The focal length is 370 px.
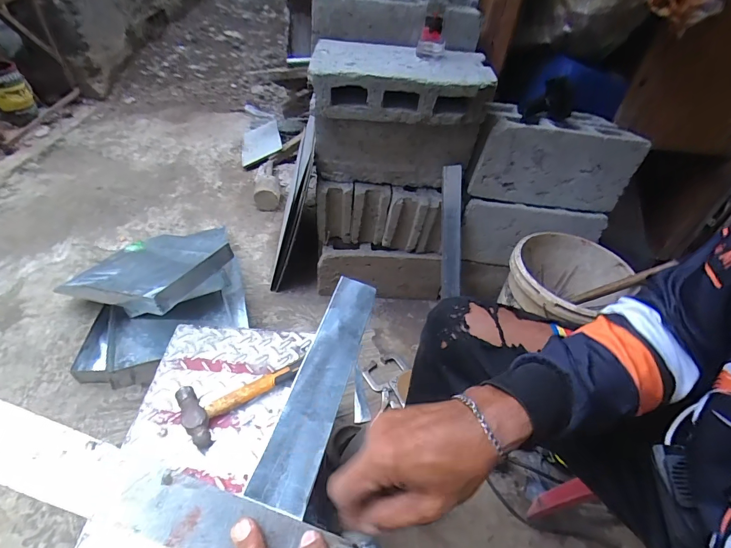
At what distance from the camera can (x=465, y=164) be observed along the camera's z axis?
100.0 cm

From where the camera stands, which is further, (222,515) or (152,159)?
(152,159)

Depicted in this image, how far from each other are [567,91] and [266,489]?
1.12 metres

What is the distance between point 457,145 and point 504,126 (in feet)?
0.38

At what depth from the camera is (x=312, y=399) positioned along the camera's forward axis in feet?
1.15

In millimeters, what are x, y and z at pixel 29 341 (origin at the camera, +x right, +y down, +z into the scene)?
(-885, 177, 971)

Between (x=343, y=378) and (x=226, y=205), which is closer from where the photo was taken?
(x=343, y=378)

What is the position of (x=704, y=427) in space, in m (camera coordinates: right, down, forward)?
(0.248, 0.113, 0.270)

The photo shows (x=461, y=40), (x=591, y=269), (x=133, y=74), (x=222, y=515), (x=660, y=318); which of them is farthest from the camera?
(x=133, y=74)

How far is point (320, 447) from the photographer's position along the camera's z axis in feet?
1.06

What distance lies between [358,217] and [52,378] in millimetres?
887

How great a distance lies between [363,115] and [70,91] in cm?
189.6

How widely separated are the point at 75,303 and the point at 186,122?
1.36 m

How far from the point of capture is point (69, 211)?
4.492 ft

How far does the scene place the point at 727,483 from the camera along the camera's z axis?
0.25 meters

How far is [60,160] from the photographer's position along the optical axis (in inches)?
61.37

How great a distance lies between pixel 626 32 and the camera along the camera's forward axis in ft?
3.21

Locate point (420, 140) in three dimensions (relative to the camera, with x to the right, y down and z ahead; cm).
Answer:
(13.5, -32.9, 90.7)

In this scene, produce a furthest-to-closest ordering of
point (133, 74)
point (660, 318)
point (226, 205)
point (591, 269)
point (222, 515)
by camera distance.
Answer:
point (133, 74) → point (226, 205) → point (591, 269) → point (660, 318) → point (222, 515)

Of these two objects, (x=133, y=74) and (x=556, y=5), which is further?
(x=133, y=74)

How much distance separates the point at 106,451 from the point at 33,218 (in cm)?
145.5

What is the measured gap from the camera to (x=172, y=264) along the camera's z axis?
111.4 centimetres

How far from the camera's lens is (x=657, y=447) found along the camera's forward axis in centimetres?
35.0
